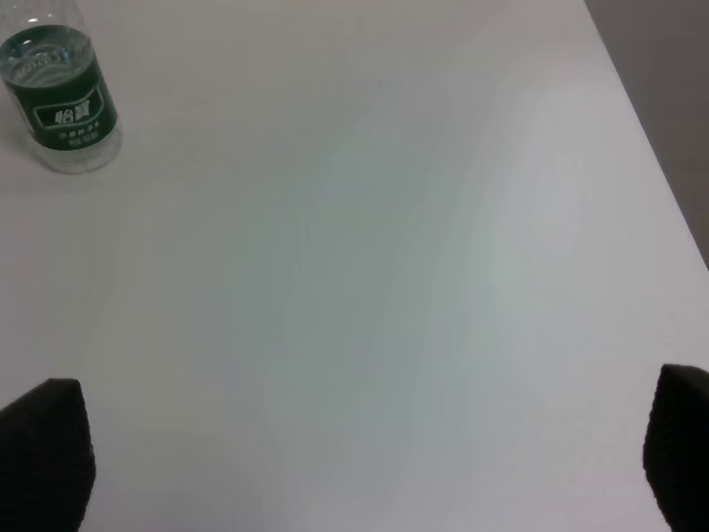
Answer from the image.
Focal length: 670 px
Looking at the wrist camera feed, what's the up/down separation between the bottle at 63,102 and the gripper's pointing line?
=> up by 0.011 metres
Relative to the gripper, how far over to the left or right is the bottle at 63,102?
[A] right by 0.181 metres
[B] left by 0.181 metres
=> [B]
Is the bottle at 63,102 still farther away than 0.1 metres along the line the tool tip is pointing?
[A] No
[B] Yes
=> [B]
